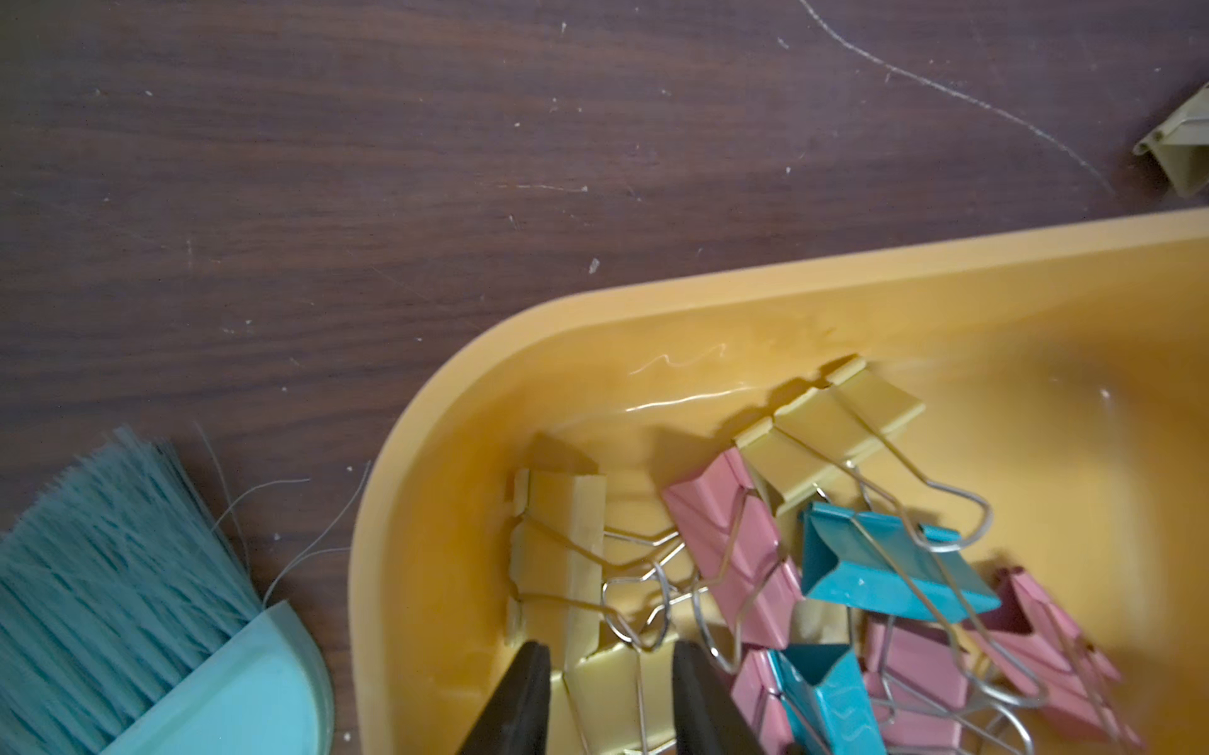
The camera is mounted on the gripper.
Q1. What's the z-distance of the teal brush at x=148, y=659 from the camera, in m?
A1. 0.124

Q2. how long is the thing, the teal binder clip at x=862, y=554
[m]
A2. 0.059

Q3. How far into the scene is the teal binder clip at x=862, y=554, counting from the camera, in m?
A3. 0.131

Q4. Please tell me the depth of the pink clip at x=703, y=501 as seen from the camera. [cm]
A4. 13.1

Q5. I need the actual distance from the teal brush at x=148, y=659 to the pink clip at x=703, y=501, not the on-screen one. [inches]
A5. 6.7

